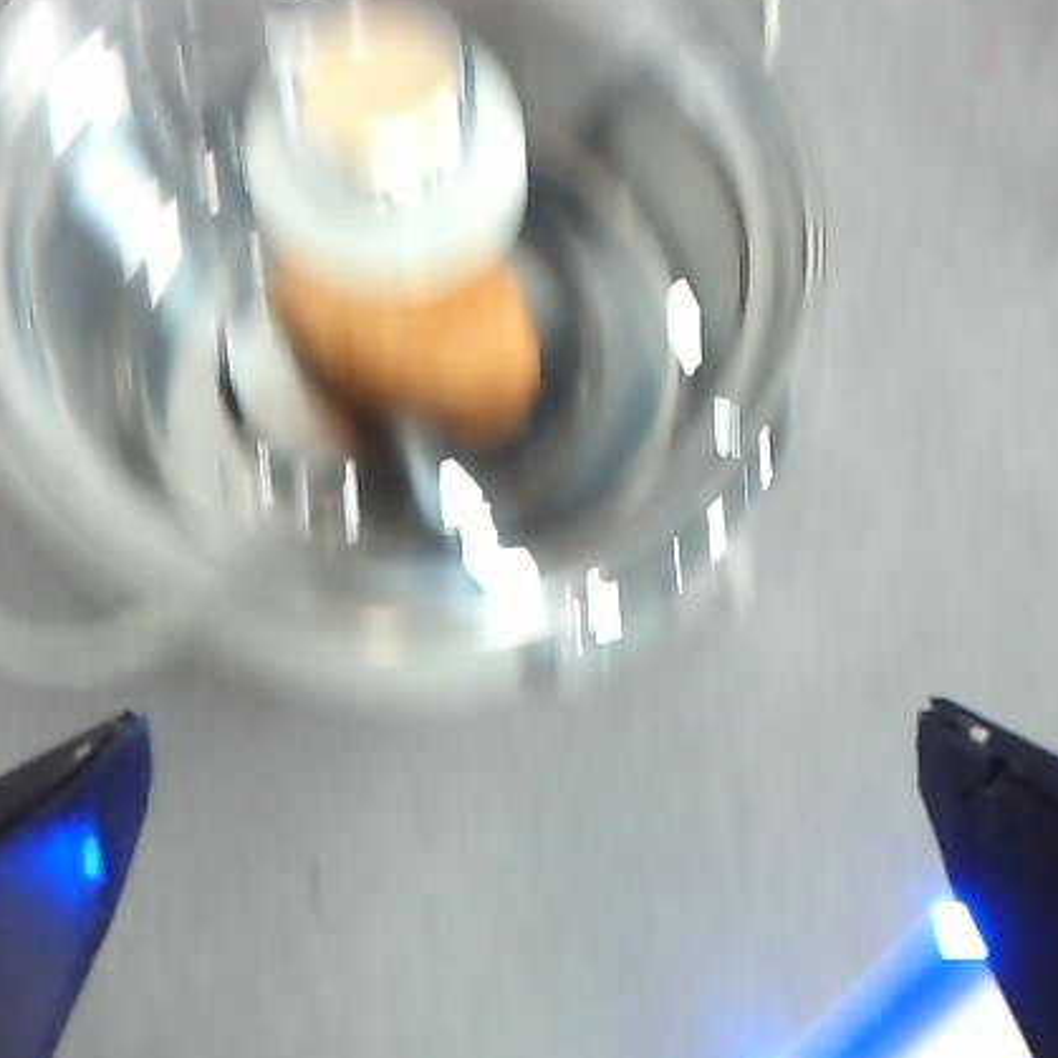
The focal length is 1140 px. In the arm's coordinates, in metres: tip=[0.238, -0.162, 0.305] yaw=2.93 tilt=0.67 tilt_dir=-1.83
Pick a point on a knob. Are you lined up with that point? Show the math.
Knob: pixel (385, 137)
Where the gripper would land if it went straight down: (517, 851)
Error right in the picture ≈ -0.032 m
Error up in the picture ≈ 0.152 m
Picture right, in the arm's axes = (cos(yaw), sin(yaw)) = (cos(2.93), sin(2.93)) = (-0.978, 0.210)
Picture up, in the arm's axes = (-sin(yaw), cos(yaw)) = (-0.210, -0.978)
Move = error right × picture right + error up × picture up = -0.032 × (-0.978, 0.210) + 0.152 × (-0.210, -0.978) = (-0.001, -0.155) m
New position = tip + move = (0.238, -0.162) + (-0.001, -0.155) = (0.237, -0.317) m
Distance to move = √((-0.001)² + (-0.155)²) = 0.155 m
Lined up (within 0.02 m)? 0.155 ≥ 0.02, so no
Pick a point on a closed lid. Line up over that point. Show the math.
Closed lid: pixel (657, 284)
Where the gripper would land if it went straight down: (517, 851)
Error right in the picture ≈ 0.051 m
Error up in the picture ≈ 0.195 m
Picture right, in the arm's axes = (cos(yaw), sin(yaw)) = (cos(2.93), sin(2.93)) = (-0.978, 0.210)
Picture up, in the arm's axes = (-sin(yaw), cos(yaw)) = (-0.210, -0.978)
Move = error right × picture right + error up × picture up = 0.051 × (-0.978, 0.210) + 0.195 × (-0.210, -0.978) = (-0.091, -0.180) m
New position = tip + move = (0.238, -0.162) + (-0.091, -0.180) = (0.147, -0.342) m
Distance to move = √((-0.091)² + (-0.180)²) = 0.202 m
Lined up before moving (within 0.02 m)? 0.202 ≥ 0.02, so no
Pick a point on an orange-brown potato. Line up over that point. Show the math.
Orange-brown potato: pixel (420, 347)
Where the gripper would land if it went straight down: (517, 851)
Error right in the picture ≈ -0.031 m
Error up in the picture ≈ 0.147 m
Picture right, in the arm's axes = (cos(yaw), sin(yaw)) = (cos(2.93), sin(2.93)) = (-0.978, 0.210)
Picture up, in the arm's axes = (-sin(yaw), cos(yaw)) = (-0.210, -0.978)
Move = error right × picture right + error up × picture up = -0.031 × (-0.978, 0.210) + 0.147 × (-0.210, -0.978) = (-0.001, -0.150) m
New position = tip + move = (0.238, -0.162) + (-0.001, -0.150) = (0.237, -0.312) m
Distance to move = √((-0.001)² + (-0.150)²) = 0.150 m
Lined up before moving (within 0.02 m)? 0.150 ≥ 0.02, so no
